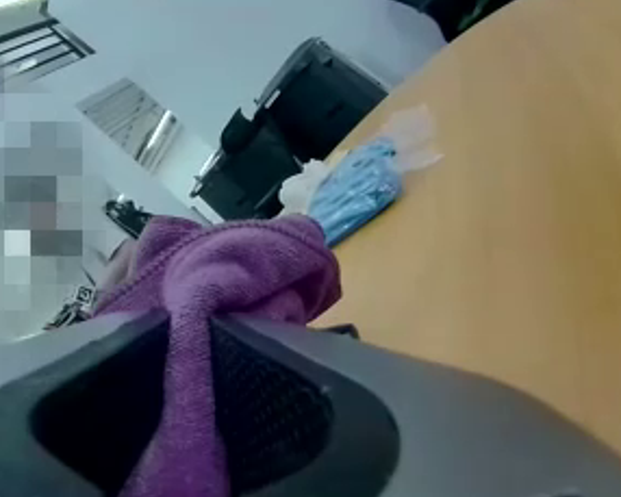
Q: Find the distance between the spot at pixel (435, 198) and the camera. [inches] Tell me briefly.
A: The depth of the spot at pixel (435, 198) is 17.5 in.
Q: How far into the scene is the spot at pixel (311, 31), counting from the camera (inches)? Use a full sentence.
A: From where the picture was taken, the spot at pixel (311, 31) is about 77.2 in away.
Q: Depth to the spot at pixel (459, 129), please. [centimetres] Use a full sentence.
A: Looking through the camera, the spot at pixel (459, 129) is about 49.4 cm away.
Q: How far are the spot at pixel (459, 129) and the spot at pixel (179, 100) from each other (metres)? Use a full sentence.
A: Measured point to point, the spot at pixel (459, 129) and the spot at pixel (179, 100) are 2.764 m apart.
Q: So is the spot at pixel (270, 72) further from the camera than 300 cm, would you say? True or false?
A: false
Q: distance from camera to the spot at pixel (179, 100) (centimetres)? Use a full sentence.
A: In this image, the depth of the spot at pixel (179, 100) is roughly 258.9 cm.
